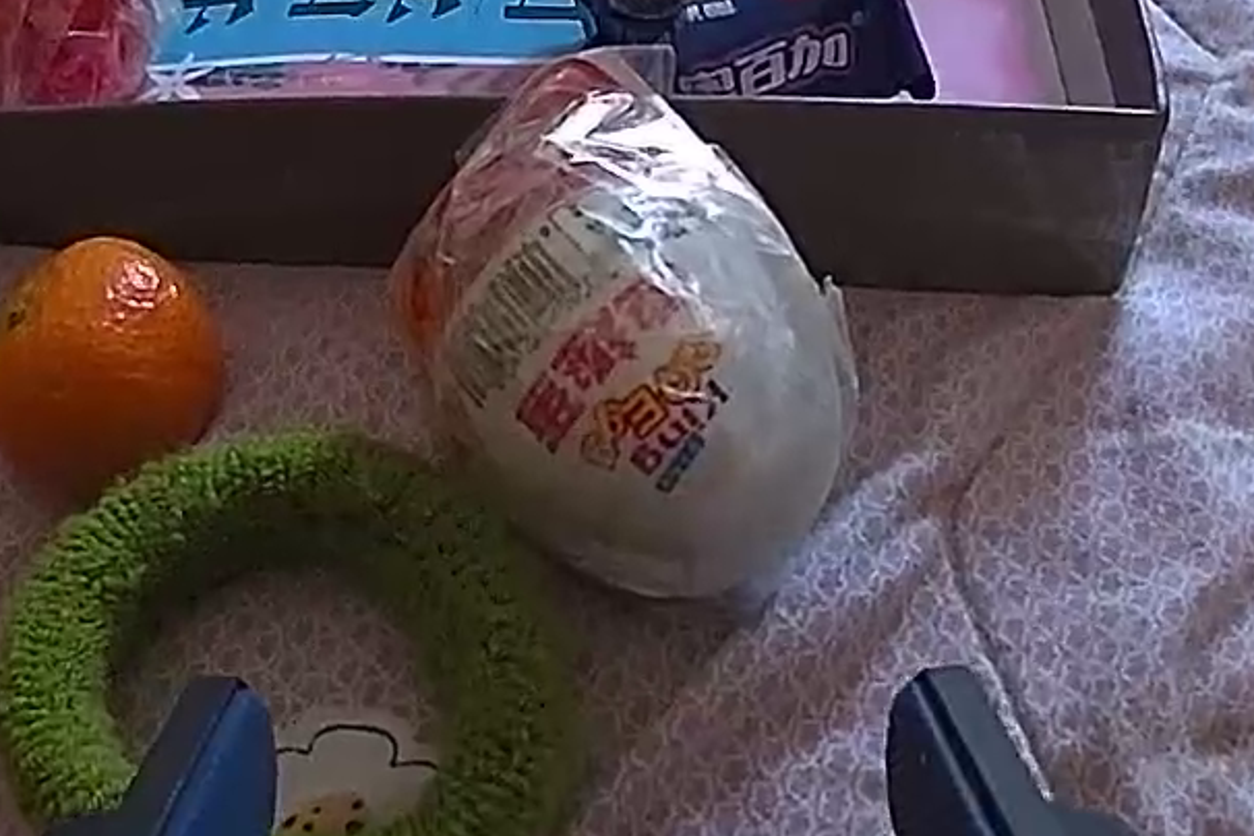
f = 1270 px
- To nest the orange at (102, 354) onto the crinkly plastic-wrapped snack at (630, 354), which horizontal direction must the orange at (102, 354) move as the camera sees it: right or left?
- Right
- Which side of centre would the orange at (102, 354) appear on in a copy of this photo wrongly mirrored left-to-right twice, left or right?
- Left
